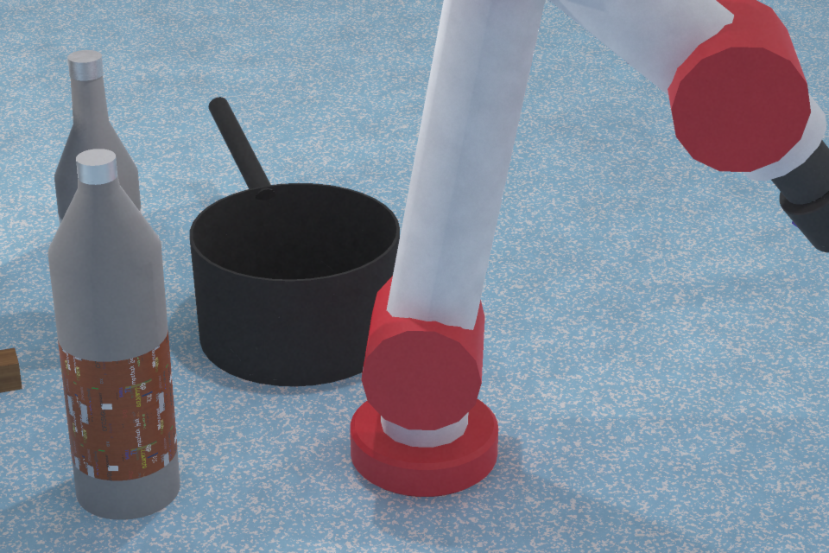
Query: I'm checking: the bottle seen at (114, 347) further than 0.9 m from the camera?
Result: yes
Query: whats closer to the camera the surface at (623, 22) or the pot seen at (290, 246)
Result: the surface at (623, 22)
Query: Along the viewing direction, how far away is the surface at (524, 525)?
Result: 1.38 m
